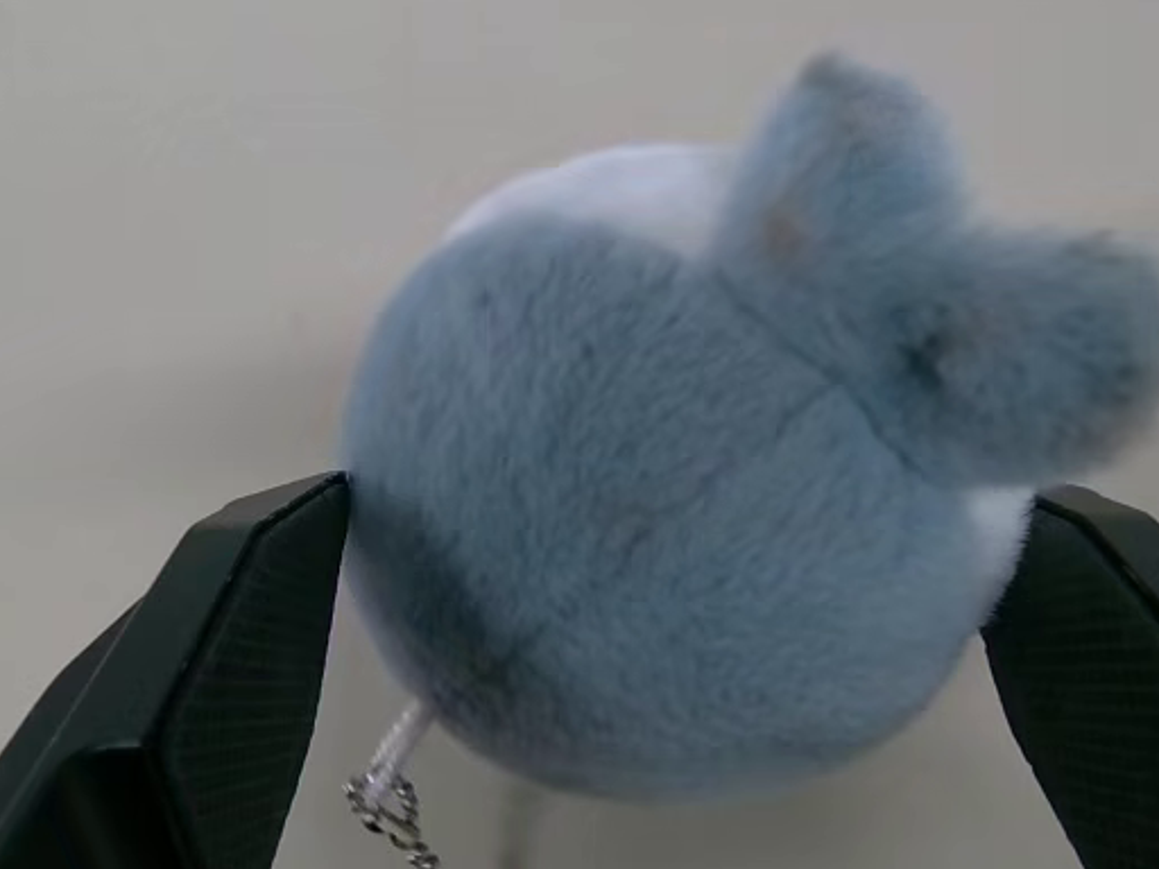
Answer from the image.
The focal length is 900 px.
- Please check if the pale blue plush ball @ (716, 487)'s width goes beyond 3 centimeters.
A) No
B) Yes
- B
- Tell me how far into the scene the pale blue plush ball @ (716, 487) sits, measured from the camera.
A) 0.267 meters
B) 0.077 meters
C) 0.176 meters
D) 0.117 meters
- B
